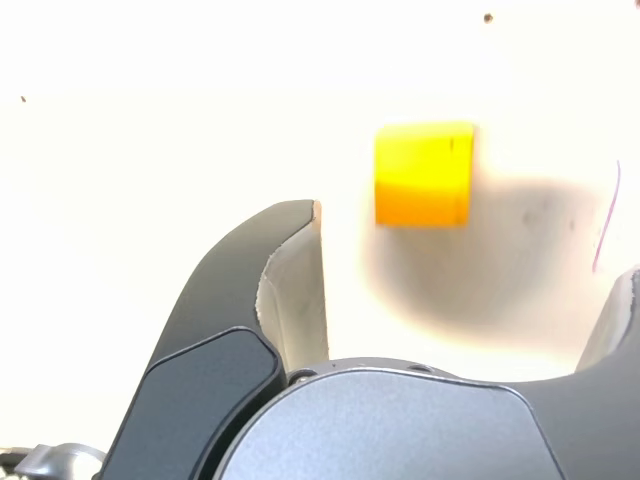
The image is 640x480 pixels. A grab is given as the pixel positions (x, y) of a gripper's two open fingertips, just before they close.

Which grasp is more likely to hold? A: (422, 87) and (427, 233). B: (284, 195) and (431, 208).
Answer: A

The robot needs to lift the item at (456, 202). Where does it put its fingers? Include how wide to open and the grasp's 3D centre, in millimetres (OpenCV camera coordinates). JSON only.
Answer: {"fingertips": [[356, 168], [488, 163]], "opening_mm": 63, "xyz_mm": [51, -37, 191]}

